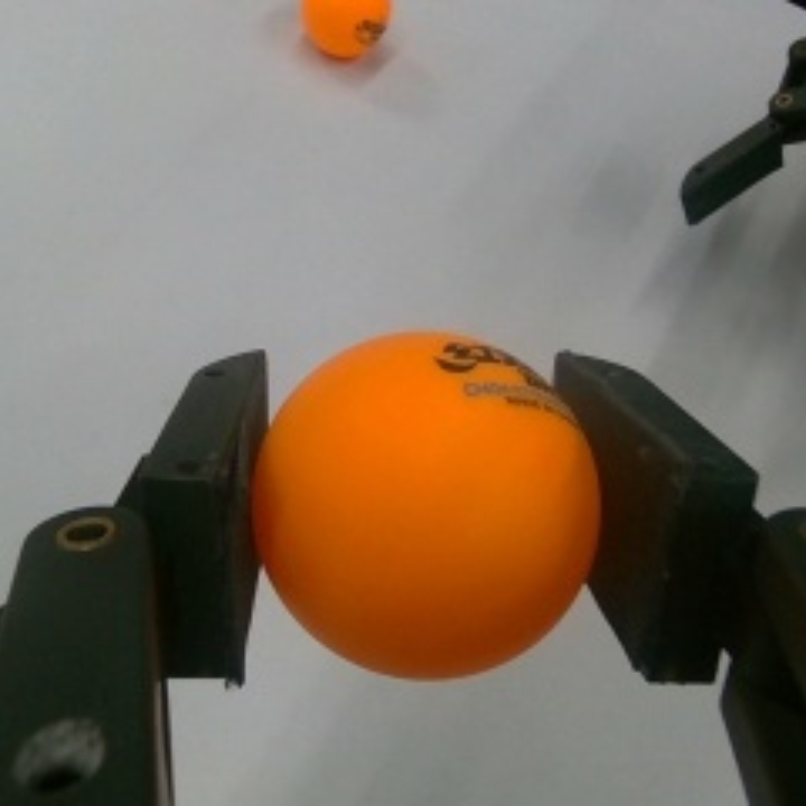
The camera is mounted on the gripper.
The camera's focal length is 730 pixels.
What's the camera's distance to the orange ball near (428, 478)? Use inches. Tell me briefly.
Answer:
I'd estimate 3.1 inches.
Planning a pinch grasp on the orange ball near (428, 478): how wide is it? Use inches. Tell me briefly.
Answer:
I'd estimate 1.6 inches.
